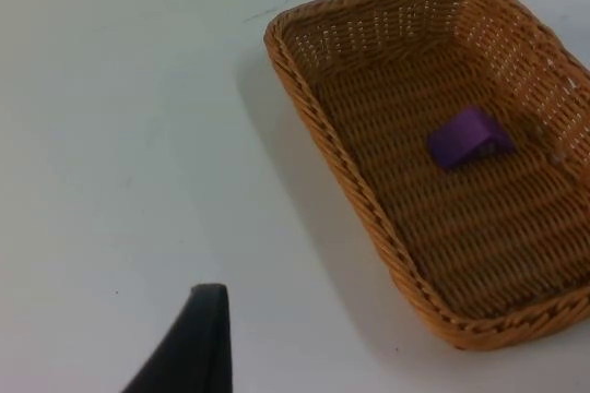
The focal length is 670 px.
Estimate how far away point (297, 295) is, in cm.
43.8
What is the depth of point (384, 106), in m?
0.539
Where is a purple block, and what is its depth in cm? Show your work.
Position in the image: (472, 135)
Edge pixels: (427, 146), (501, 126)
Size in the image = √((501 − 427)² + (146 − 126)²) = 77 px
Actual size ≈ 5.4 cm
Distance = focal length × actual size / size in the image = 670 × 5.4 / 77 = 47.0 cm
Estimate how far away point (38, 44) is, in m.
0.621
